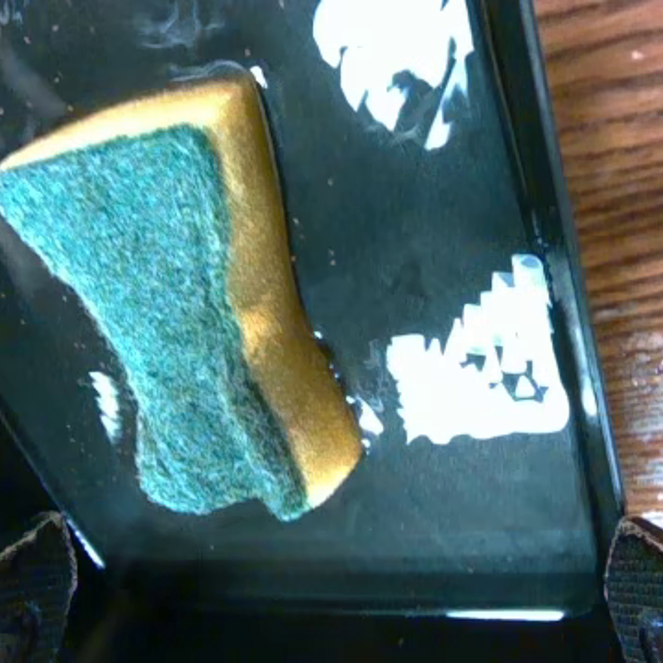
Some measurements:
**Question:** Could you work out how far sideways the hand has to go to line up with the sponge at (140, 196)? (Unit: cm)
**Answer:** Left by 3.6 cm.

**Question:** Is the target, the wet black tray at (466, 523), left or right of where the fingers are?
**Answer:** Right.

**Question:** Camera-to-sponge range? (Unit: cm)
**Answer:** 10.8 cm.

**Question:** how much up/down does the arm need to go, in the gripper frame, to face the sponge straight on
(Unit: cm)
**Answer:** Up by 4.8 cm.

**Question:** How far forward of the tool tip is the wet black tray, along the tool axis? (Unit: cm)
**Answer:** 5.4 cm.

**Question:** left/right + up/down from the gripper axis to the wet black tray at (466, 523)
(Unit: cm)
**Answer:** Right by 3.5 cm / down by 4.4 cm.

